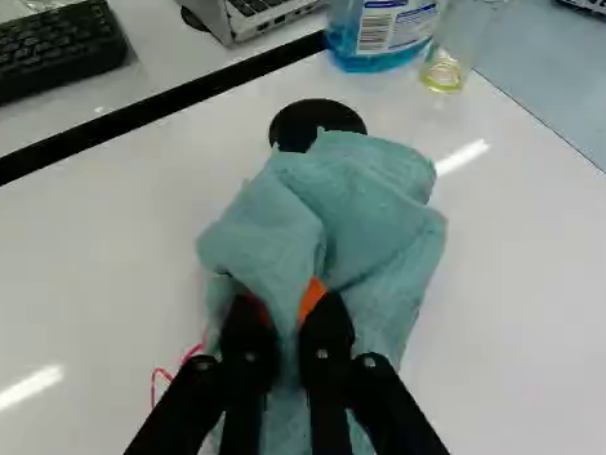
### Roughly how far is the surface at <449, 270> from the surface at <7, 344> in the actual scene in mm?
317 mm

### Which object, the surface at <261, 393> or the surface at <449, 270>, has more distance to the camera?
the surface at <449, 270>

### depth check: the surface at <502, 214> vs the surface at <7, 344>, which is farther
the surface at <502, 214>

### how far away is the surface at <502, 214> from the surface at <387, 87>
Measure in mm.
166 mm

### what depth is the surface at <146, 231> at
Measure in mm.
238 mm

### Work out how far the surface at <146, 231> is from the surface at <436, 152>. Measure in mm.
259 mm

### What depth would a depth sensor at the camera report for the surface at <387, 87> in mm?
321 mm

